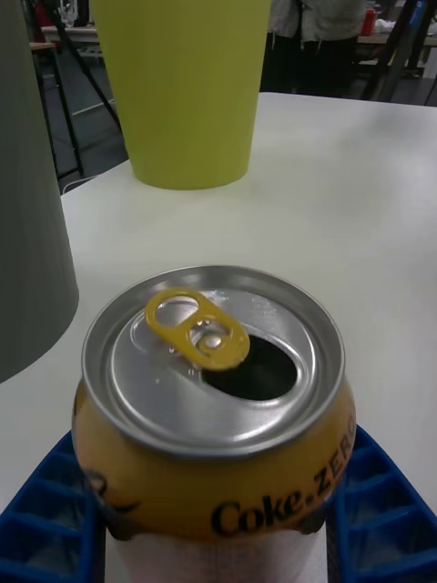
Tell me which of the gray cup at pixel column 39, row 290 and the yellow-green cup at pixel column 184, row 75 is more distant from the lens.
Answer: the yellow-green cup
